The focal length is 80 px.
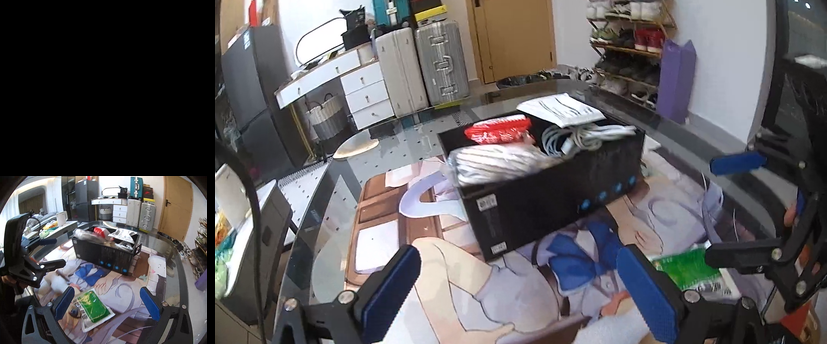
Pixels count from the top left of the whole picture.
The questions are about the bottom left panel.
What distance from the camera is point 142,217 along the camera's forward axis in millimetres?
1399

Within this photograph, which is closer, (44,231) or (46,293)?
(46,293)

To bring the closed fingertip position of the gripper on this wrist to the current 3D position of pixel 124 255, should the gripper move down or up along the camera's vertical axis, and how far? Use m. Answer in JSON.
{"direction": "up", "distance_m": 0.058}

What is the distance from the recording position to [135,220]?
1.54 m

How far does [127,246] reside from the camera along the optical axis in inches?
6.92

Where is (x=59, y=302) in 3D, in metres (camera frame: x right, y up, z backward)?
(-0.050, -0.040, -0.066)

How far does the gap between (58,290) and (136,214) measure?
6.293 feet

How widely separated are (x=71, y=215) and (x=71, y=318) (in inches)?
123.90

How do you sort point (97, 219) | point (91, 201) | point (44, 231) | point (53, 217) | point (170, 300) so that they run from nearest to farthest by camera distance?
1. point (170, 300)
2. point (44, 231)
3. point (53, 217)
4. point (91, 201)
5. point (97, 219)

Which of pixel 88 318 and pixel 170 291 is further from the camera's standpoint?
pixel 170 291

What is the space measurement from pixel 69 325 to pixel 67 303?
8.6 centimetres

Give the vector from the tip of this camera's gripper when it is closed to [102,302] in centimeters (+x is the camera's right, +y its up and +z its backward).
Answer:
(-1.0, -4.1, -2.4)

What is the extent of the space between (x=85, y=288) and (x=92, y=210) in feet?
7.95

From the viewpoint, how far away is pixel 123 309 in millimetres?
144

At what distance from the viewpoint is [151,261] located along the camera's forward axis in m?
0.25

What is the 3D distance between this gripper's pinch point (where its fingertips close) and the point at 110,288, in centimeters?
5.5

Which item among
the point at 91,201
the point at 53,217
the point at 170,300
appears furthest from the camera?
the point at 91,201

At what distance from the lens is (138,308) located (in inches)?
5.70

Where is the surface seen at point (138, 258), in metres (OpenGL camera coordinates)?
(0.108, 0.026, -0.262)

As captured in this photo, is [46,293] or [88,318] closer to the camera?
[88,318]

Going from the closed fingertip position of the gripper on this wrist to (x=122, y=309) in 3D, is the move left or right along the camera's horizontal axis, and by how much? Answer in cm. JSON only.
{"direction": "right", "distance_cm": 3.1}

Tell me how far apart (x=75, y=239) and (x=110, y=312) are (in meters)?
0.20

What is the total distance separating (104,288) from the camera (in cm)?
18.1

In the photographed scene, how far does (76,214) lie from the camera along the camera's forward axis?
7.052 ft

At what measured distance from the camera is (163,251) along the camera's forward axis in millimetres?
314

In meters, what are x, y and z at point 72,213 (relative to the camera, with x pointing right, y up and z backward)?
(-1.247, 1.851, -2.172)

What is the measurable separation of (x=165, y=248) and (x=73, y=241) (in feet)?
1.42
